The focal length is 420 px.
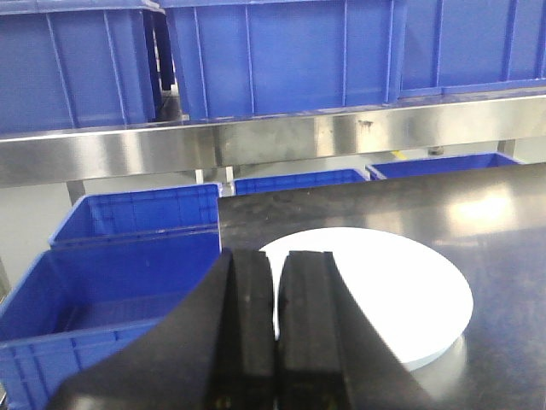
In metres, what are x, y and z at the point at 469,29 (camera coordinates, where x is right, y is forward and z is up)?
(0.350, 0.720, 0.271)

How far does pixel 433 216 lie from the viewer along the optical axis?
1.589 feet

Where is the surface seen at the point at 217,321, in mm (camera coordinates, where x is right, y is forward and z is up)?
(-9, 81, -25)

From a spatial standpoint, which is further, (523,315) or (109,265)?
(109,265)

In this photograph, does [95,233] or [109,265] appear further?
[95,233]

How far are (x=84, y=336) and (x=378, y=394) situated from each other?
742 millimetres

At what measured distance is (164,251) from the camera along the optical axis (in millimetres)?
1025

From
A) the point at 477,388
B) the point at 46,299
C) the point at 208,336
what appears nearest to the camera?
the point at 208,336

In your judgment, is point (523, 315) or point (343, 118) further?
point (343, 118)

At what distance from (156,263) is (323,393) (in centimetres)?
100.9

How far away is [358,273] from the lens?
0.390m

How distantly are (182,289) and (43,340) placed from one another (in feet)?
1.328

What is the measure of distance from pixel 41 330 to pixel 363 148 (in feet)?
2.518

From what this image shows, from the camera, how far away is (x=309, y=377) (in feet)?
0.241

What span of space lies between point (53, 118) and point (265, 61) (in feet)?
0.942

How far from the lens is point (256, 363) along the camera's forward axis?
0.082 m

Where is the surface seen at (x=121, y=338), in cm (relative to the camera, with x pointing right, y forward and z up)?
(-24.0, 71.7, -25.3)

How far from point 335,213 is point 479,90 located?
416 millimetres

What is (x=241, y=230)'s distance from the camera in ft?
1.588

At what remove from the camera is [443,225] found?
46.3 centimetres

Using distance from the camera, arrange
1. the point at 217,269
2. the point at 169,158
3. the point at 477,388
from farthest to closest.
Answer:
the point at 169,158 → the point at 477,388 → the point at 217,269

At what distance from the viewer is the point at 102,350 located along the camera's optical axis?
2.374 ft

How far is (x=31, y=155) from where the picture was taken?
20.46 inches
